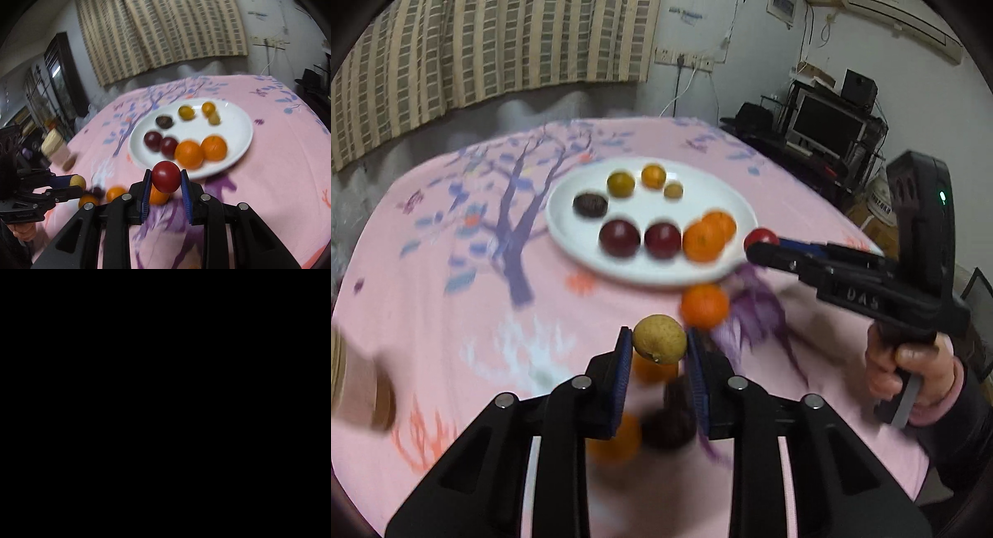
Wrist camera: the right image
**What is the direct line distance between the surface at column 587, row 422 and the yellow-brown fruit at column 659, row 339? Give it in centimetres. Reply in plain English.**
Best guess: 5.6 cm.

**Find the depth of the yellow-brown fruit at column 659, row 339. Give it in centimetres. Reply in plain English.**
I'd estimate 11.2 cm.

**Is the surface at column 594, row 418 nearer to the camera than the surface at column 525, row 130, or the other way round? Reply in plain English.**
The closer one is the surface at column 594, row 418.

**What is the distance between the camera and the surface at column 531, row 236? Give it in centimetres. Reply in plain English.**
It's roughly 27.0 cm from the lens.

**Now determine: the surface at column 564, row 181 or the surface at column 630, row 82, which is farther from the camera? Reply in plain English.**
The surface at column 630, row 82, I'd say.

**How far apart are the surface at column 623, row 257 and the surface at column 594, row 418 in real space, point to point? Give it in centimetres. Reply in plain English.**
About 19.7 cm.

